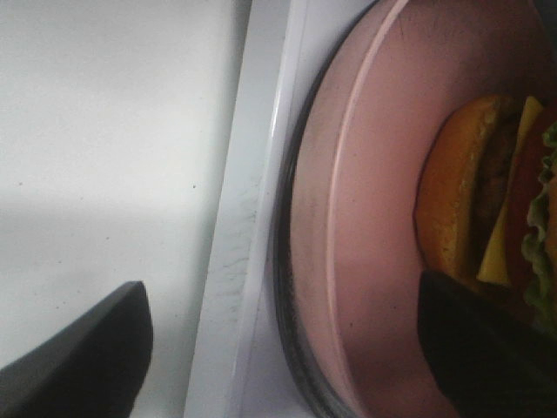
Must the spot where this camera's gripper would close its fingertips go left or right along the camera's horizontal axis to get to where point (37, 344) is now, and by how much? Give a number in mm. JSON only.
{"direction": "left", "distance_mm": 43}

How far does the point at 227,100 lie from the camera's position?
198 mm

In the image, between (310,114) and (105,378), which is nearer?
(105,378)

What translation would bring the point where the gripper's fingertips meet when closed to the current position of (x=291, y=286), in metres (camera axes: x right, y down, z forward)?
(0.004, 0.003, 0.039)

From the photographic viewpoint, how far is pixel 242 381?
161 millimetres

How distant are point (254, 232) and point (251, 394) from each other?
0.062 metres

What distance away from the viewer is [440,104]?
0.205 m

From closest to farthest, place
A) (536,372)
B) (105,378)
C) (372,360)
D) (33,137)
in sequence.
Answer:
(536,372), (105,378), (33,137), (372,360)

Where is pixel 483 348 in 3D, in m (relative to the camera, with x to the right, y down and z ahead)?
(0.041, 0.031, 0.088)

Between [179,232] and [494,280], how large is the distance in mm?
131

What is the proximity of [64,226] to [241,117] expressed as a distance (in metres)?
0.078

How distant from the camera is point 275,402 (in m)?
0.172

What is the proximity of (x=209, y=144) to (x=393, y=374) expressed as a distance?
128mm

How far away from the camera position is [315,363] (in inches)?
6.74

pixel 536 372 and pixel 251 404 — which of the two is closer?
pixel 536 372

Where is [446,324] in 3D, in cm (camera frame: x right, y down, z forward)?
(3.9, 3.0, 10.1)

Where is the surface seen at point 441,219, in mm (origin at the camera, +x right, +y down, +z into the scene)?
(70, 12, 188)

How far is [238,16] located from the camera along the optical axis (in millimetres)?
196

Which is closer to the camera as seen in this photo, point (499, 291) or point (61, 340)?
point (61, 340)

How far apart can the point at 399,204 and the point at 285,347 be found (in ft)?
0.264

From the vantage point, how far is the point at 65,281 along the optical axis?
16.4 cm

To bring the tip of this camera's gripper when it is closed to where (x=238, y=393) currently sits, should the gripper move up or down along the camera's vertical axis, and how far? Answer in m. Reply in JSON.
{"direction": "down", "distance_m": 0.042}

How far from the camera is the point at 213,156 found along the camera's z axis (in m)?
0.197

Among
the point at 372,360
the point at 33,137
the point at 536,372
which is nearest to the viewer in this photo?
the point at 536,372

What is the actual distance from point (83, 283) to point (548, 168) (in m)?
0.178

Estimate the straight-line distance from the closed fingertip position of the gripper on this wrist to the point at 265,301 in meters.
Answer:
0.045

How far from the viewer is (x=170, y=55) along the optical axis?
17.9 centimetres
